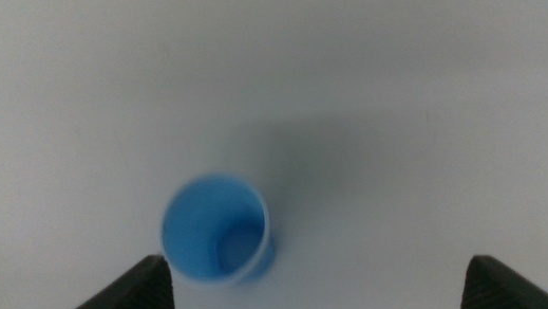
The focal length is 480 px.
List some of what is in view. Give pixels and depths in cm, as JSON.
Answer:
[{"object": "cup", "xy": [218, 243], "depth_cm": 37.0}]

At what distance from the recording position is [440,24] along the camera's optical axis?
0.42 metres

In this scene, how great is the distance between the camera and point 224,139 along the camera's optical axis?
41.1cm

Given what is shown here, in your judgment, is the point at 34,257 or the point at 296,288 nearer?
the point at 296,288

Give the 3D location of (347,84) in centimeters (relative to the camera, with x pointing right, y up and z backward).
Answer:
(6.4, 6.0, -41.1)

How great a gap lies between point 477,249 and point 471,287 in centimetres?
24.9

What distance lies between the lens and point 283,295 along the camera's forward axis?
0.35 m

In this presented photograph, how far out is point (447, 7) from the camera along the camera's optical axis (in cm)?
42.3

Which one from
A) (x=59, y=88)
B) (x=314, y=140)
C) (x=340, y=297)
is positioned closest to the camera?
(x=340, y=297)

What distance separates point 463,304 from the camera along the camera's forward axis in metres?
0.12

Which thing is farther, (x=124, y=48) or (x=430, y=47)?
(x=124, y=48)

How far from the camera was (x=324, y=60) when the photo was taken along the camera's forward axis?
42.5 centimetres

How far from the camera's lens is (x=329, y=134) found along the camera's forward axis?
0.39 meters

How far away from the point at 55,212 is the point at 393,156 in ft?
0.94

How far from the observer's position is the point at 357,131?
1.283 ft

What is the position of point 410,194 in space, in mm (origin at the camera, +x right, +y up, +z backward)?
(104, -30, -362)

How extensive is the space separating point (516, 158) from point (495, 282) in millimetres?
294

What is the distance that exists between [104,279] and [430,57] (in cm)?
32.3
